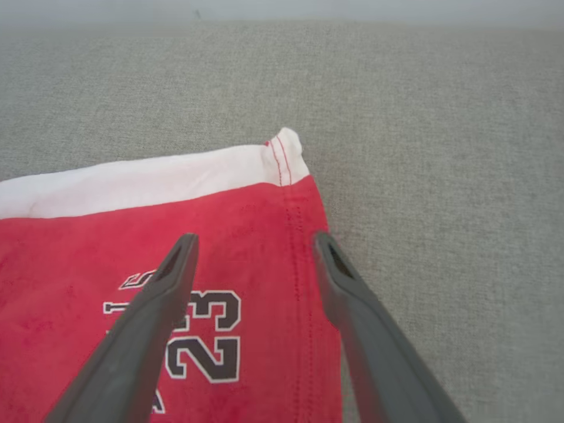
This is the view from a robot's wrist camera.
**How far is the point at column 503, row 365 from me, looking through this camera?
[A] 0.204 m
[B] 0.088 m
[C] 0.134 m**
[C] 0.134 m

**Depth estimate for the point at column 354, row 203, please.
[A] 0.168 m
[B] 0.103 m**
[A] 0.168 m

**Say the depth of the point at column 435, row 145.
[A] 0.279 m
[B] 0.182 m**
[B] 0.182 m

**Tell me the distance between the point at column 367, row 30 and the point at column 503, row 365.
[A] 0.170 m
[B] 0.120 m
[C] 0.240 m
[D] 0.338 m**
[C] 0.240 m

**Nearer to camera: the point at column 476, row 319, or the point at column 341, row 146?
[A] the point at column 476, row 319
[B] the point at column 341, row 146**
[A] the point at column 476, row 319

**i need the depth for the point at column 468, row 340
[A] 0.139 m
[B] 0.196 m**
[A] 0.139 m

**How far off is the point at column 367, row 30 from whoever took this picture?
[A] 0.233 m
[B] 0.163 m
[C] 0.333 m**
[A] 0.233 m

